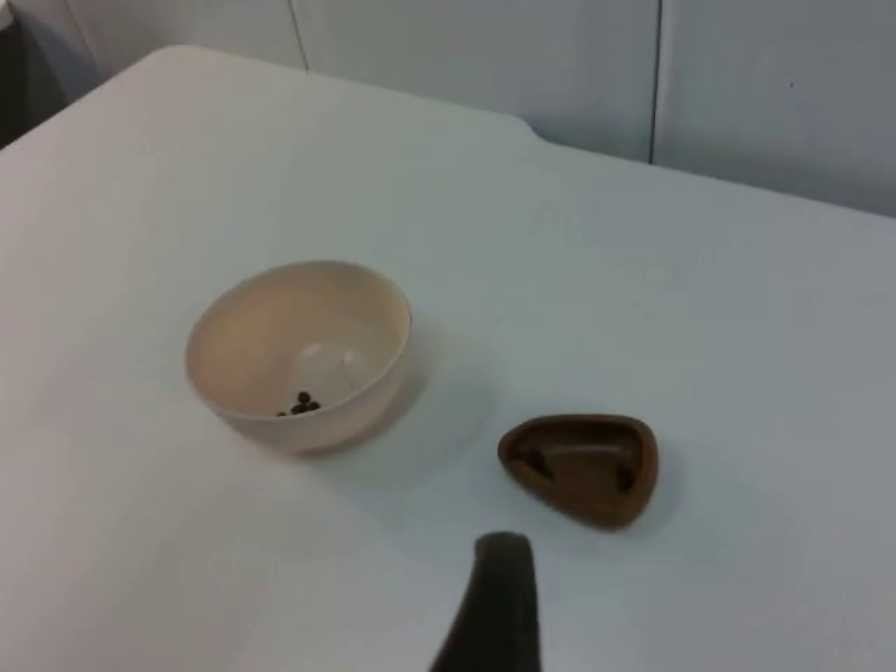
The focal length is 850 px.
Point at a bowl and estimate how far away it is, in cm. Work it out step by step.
Pixel: (318, 329)
Opposite edges: (190, 334), (402, 372)
Apparent size = √((402 − 190)² + (372 − 334)²) = 215 px
Actual size ≈ 14.3 cm
Distance = focal length × actual size ÷ apparent size = 850 × 14.3 ÷ 215 = 56.5 cm
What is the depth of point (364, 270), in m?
0.58
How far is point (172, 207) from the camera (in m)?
0.78
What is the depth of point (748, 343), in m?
0.58
